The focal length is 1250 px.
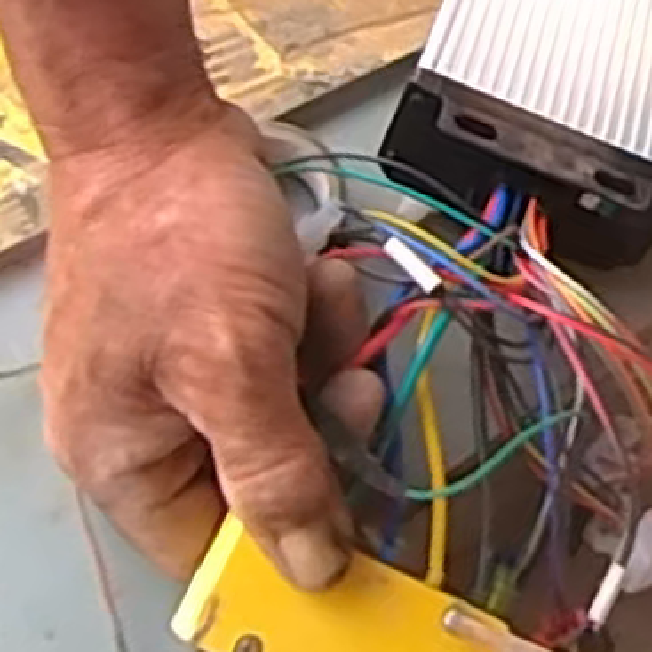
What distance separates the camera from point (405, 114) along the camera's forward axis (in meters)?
0.373

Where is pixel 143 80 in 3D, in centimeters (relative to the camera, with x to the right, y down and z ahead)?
(-4.4, -5.9, 30.6)

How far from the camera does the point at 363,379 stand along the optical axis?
33.1 cm

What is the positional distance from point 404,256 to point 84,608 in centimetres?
12.4

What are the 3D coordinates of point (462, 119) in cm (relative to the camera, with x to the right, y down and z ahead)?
(3.9, -5.9, 35.6)

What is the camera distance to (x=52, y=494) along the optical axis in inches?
14.31

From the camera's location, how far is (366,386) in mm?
331

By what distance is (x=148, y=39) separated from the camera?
0.308 metres

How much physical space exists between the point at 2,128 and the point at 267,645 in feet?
0.632

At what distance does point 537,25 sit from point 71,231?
0.638ft

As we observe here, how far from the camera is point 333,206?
1.276 ft

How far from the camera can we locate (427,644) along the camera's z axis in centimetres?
33.0

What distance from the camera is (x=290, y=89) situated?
0.442 metres

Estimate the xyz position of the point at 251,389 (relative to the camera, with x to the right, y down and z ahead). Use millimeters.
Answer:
(-17, 14, 297)

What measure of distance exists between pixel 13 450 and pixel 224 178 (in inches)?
4.41

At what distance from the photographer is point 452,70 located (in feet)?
1.380

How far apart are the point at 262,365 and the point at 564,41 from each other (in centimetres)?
19.3

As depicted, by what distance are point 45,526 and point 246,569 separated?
67 millimetres
